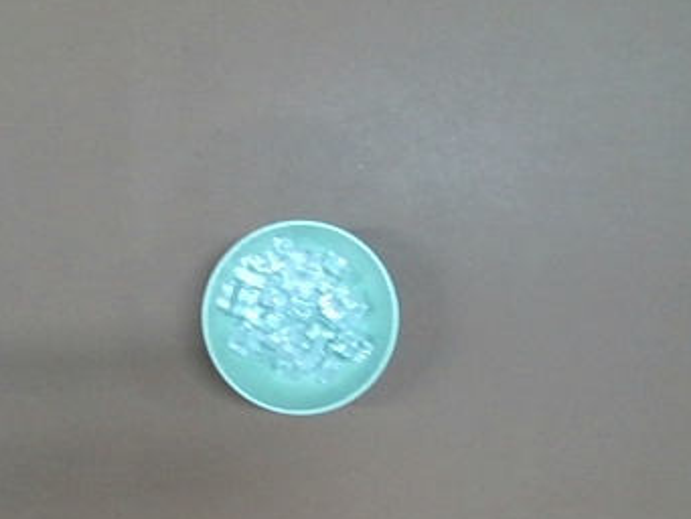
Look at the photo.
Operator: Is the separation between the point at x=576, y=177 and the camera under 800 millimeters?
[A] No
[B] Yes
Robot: [B]
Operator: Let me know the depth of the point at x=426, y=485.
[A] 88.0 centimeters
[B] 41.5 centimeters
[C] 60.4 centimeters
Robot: [C]
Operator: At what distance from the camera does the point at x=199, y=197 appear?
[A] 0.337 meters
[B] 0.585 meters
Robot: [B]
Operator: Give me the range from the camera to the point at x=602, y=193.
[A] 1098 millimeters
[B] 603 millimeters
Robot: [B]
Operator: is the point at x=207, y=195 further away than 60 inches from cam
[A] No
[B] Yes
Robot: [A]
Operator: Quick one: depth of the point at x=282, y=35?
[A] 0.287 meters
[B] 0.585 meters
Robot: [B]
